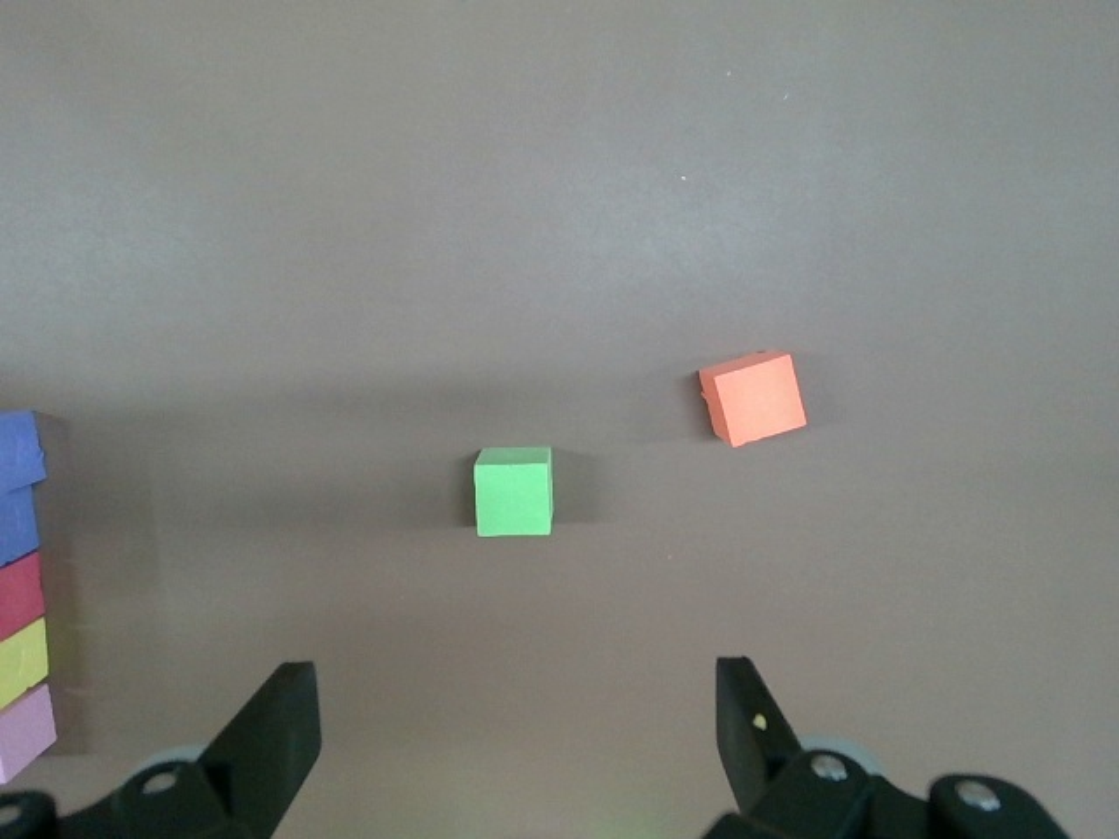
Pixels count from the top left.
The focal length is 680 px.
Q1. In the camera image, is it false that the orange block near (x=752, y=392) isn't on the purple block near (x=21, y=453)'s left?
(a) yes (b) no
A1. (b)

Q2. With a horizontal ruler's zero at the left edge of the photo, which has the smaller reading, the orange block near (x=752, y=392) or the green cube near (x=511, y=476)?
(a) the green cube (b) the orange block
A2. (a)

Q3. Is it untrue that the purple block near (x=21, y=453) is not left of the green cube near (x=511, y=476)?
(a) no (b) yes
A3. (b)

